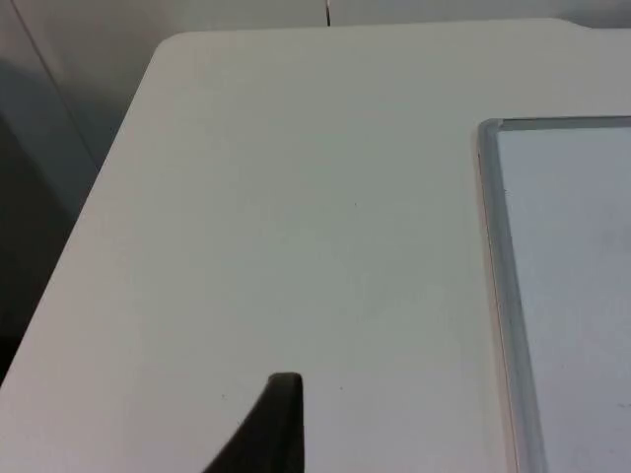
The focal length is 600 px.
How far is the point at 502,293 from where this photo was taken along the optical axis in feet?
1.512

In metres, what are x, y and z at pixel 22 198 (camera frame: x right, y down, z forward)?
(-0.486, -0.080, 0.998)

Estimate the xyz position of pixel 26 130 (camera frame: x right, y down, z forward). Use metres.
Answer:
(-0.430, -0.171, 0.895)

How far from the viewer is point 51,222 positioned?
41.07 inches

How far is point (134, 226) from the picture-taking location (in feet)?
1.789

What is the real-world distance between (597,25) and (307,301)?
53.3 centimetres

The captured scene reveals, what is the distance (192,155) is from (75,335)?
22.0cm

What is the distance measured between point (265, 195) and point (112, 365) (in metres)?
0.202

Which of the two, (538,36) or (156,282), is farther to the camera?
(538,36)

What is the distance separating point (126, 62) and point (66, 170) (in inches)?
9.48

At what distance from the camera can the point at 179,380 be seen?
43.5cm

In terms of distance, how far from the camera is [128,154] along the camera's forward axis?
617mm

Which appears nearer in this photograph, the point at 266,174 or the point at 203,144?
the point at 266,174

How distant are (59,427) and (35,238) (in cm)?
74.0

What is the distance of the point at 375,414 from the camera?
0.406 meters

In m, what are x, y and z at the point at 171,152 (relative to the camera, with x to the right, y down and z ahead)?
(-0.150, -0.096, 0.613)

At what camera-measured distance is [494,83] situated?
0.640 metres

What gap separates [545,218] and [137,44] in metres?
0.562

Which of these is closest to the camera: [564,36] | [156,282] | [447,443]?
[447,443]

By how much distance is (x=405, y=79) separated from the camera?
661 mm

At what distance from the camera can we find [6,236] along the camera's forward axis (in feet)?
3.478

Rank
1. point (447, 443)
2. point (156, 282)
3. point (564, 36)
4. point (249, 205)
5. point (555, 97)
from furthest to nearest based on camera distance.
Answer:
point (564, 36) > point (555, 97) > point (249, 205) > point (156, 282) > point (447, 443)

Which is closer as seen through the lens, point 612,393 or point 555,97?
point 612,393
